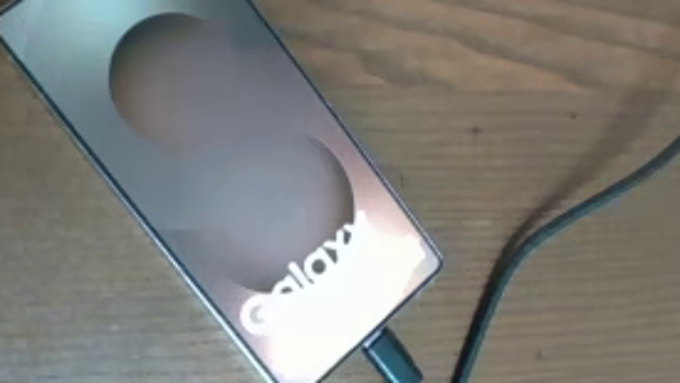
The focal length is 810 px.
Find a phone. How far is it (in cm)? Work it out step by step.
Pixel: (142, 40)
Opposite edges: (135, 215), (311, 84)
Span in the image = √((311 - 135)² + (215 - 84)²) = 219 px
Real span ≈ 7.8 cm
Distance from the camera = focal length · real span / span in the image = 810 · 7.8 / 219 = 28.8 cm
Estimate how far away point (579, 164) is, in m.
0.327
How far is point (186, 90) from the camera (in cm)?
27.2
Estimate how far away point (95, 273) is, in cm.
26.1
